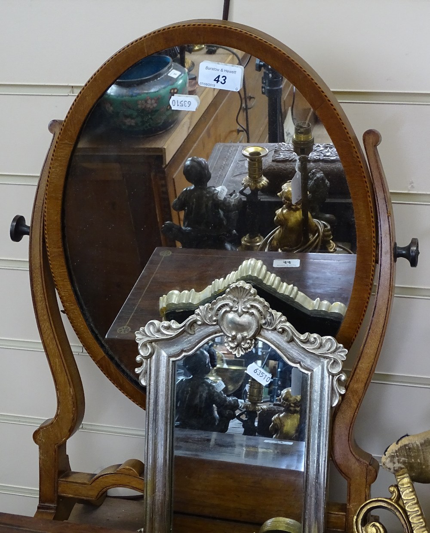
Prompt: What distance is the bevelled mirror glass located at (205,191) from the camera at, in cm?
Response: 114.9 centimeters

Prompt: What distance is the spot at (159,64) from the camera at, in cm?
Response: 113.2 centimeters

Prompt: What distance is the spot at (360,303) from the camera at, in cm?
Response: 113.3 centimeters

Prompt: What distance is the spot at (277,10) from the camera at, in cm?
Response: 121.9 centimeters

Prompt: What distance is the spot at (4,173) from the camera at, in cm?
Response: 137.5 centimeters

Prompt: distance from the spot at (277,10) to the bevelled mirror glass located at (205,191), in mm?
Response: 271 millimeters

